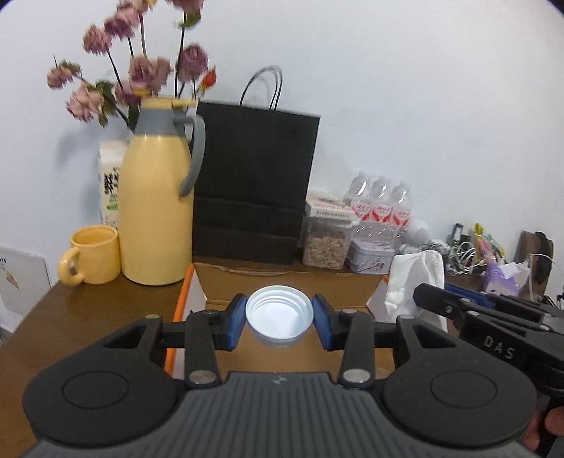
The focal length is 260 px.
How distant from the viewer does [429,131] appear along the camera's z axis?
2.086ft

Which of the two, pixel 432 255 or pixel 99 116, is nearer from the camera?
pixel 432 255

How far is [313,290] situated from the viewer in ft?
1.40

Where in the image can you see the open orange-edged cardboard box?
[288, 282]

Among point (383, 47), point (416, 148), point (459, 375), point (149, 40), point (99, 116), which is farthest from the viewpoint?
point (416, 148)

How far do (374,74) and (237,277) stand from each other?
60.2cm

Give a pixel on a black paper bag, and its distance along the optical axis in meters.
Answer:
[253, 189], 0.536 meters

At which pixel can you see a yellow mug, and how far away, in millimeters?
(93,255), 359 millimeters

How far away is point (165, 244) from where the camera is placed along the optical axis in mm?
404

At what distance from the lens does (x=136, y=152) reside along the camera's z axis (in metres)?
0.35

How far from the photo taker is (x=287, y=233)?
0.57 meters

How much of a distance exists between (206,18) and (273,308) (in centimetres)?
68.7

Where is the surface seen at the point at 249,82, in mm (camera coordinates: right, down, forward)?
(-74, -358, 542)

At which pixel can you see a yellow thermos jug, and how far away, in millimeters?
(159,211), 381 millimeters

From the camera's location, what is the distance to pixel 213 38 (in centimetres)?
49.3

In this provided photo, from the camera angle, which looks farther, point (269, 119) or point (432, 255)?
point (269, 119)

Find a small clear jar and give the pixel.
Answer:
(278, 315)

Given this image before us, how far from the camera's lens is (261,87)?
0.56 m

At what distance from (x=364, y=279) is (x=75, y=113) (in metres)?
0.59

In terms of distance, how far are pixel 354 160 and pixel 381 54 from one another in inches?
12.51

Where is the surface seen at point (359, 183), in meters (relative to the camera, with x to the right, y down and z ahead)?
(0.203, -0.135, 0.652)

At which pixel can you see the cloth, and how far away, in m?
[416, 278], 0.201 m

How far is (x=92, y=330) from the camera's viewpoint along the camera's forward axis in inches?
11.11
